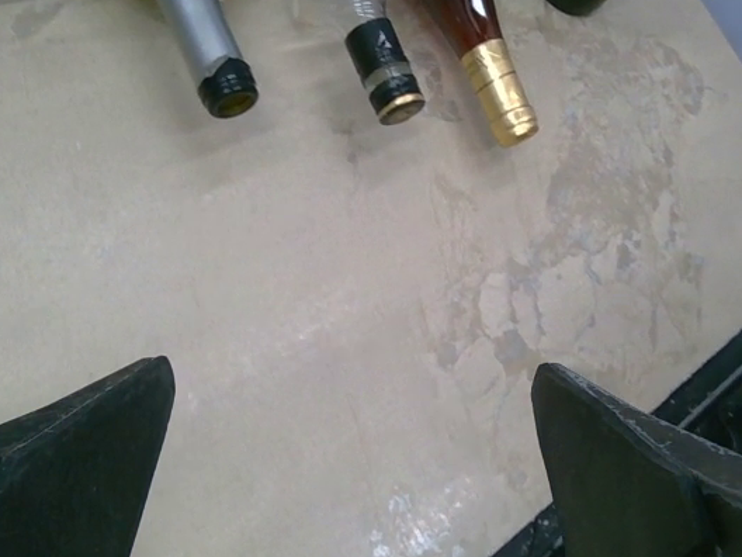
Q1. Suppose the robot is aiming for the wine bottle located at (x=371, y=47) but is positioned above the black cap located at (x=226, y=89) by mistake. To fix this, should it move right or left?
A1. right

Q2. Hit the black cap located at (x=226, y=89) sideways toward the nearest side edge of the frame. Which way is that, right or left?
A2. left

